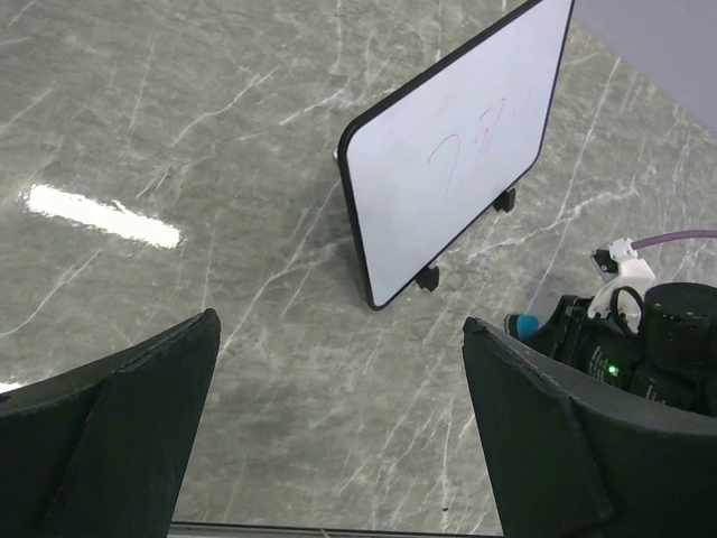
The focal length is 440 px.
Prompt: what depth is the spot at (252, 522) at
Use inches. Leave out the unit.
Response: 15.4

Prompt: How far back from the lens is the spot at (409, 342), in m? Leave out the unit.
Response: 0.475

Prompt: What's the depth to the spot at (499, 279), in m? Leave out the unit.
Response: 0.537

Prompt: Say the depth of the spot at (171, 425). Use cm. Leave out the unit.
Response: 11.3

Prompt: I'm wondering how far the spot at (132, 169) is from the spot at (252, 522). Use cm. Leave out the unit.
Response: 32.6

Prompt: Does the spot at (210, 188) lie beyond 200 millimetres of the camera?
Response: yes

